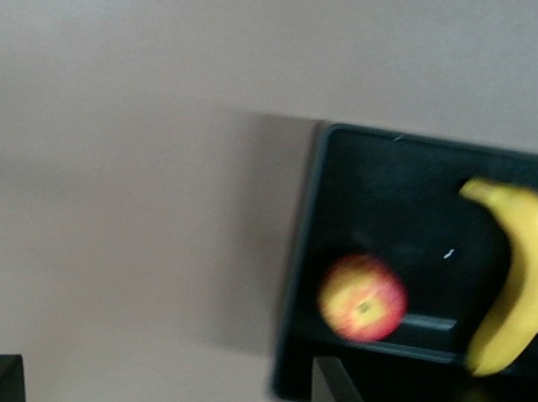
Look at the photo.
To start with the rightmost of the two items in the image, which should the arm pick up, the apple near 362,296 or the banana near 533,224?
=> The banana.
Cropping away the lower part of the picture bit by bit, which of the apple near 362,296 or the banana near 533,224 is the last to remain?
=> The banana.
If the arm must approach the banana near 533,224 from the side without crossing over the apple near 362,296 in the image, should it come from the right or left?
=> Right.
